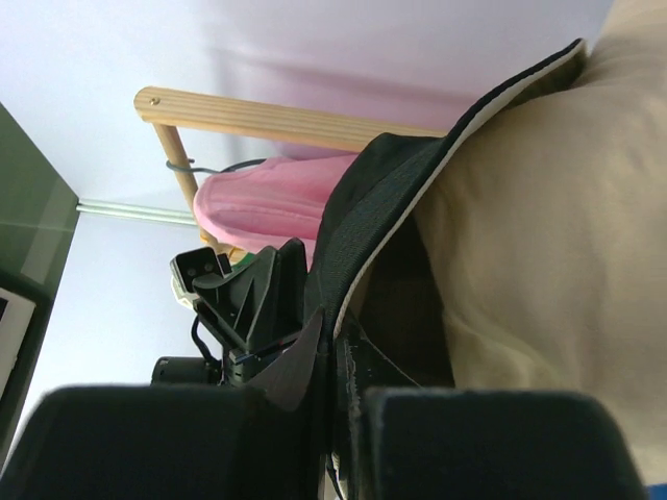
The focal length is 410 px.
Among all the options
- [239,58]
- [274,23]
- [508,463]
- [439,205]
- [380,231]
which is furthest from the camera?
[239,58]

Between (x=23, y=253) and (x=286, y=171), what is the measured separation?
2008mm

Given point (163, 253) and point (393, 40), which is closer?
point (393, 40)

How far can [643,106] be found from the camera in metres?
0.148

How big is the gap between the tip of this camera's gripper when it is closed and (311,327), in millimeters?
35

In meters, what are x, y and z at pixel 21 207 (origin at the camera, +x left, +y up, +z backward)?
(1.225, 0.182, -1.564)

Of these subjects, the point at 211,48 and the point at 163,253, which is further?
the point at 163,253

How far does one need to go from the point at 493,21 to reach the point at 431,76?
108 mm

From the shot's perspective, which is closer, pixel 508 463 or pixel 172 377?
pixel 508 463

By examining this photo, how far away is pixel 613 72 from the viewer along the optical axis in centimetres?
16.8

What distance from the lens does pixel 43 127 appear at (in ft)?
2.511

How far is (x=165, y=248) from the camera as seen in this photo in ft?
3.356

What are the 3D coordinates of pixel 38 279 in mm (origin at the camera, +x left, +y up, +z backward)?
(1569, -131, -2116)

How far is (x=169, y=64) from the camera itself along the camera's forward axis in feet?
1.980

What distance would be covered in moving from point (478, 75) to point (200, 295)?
49.2 centimetres

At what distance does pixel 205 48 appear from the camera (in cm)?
57.4

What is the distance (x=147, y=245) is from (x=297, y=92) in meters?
0.608

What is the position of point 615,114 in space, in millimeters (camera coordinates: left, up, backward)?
(-105, 53, -151)

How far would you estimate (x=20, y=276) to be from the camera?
6.704ft

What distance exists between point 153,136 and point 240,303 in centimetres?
57.5

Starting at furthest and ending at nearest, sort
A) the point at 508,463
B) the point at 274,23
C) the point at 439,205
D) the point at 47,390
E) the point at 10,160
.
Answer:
the point at 10,160
the point at 47,390
the point at 274,23
the point at 439,205
the point at 508,463

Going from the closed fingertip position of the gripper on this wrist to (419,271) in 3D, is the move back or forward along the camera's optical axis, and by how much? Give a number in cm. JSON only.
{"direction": "forward", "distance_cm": 4.1}

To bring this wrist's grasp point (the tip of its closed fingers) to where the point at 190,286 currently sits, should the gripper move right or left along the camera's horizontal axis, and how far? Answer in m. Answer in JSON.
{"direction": "left", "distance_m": 0.138}

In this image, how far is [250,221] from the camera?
0.496m

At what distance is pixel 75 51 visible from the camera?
0.599 metres

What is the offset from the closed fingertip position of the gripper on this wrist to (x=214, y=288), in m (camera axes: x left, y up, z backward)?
(0.103, -0.010, -0.196)

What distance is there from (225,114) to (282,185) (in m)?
0.151
